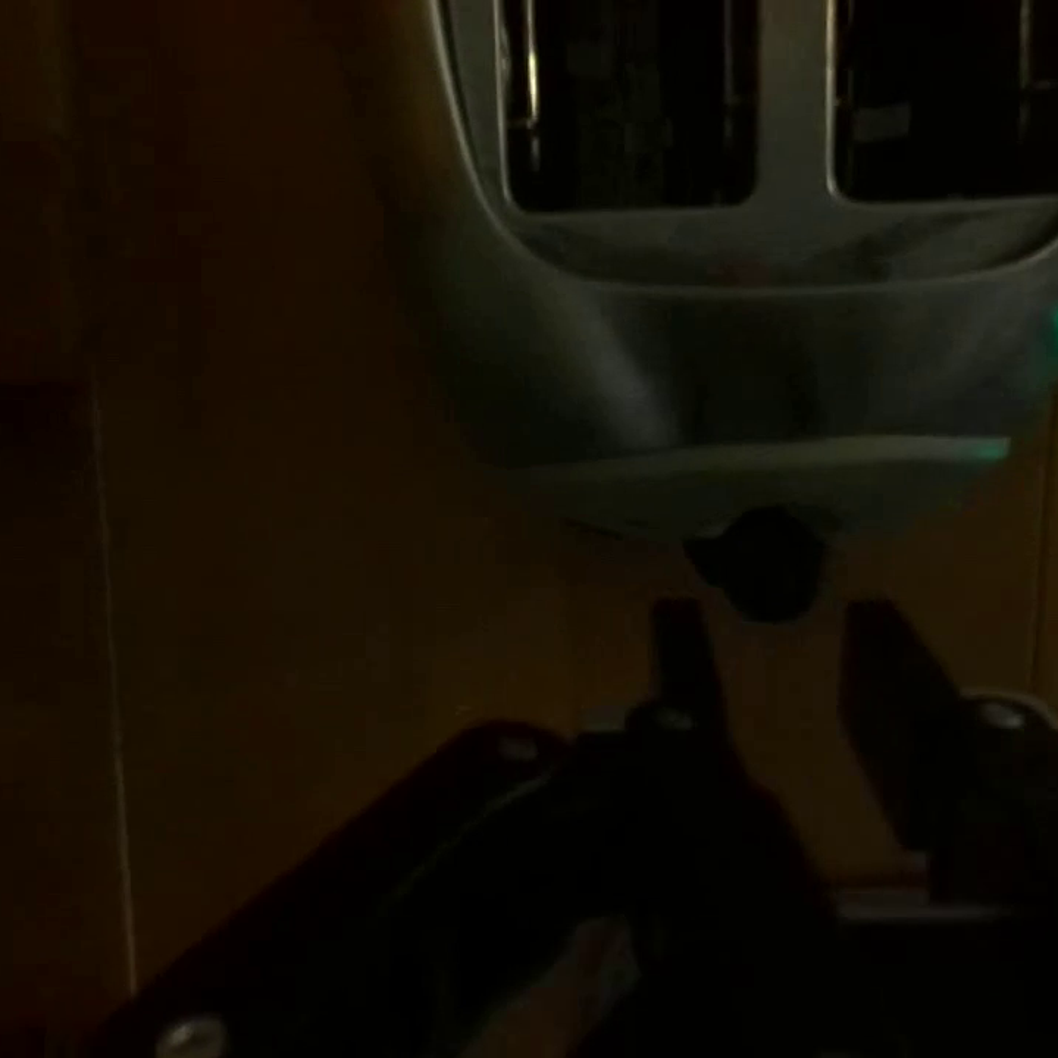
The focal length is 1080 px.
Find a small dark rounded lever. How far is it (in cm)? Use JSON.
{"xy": [767, 566], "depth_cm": 19.5}
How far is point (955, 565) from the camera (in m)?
0.341
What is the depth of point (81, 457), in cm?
33.8
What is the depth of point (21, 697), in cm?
34.9
